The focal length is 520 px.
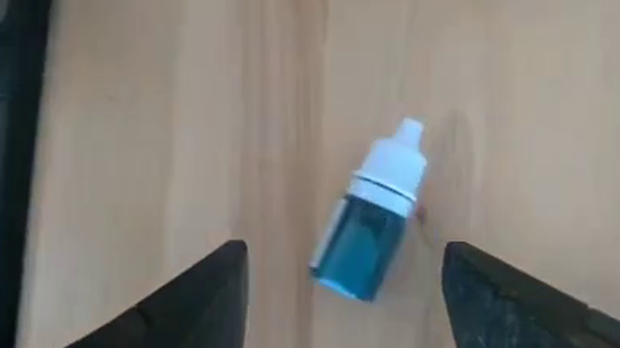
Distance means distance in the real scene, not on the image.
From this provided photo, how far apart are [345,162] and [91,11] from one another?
3.96 inches

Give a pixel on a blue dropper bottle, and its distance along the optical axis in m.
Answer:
(366, 234), 0.128 m

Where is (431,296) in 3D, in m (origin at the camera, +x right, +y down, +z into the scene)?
(0.033, 0.033, 0.140)

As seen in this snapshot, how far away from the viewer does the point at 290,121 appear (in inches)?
6.05

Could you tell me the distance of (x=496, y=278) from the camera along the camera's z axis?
87mm

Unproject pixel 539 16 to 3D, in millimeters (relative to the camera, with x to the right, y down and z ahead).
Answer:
(64, -44, 143)

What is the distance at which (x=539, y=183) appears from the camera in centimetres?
13.8

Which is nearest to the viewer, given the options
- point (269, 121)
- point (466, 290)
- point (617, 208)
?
point (466, 290)

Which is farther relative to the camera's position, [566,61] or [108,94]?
[108,94]

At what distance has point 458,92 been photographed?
0.476 feet

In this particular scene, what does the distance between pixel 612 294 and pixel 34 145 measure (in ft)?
0.59

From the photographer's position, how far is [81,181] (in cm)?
16.5

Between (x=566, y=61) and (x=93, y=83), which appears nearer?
(x=566, y=61)

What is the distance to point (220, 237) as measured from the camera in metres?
0.15

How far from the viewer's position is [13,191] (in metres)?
0.17

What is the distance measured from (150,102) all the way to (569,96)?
123 mm

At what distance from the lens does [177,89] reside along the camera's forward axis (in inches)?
6.38
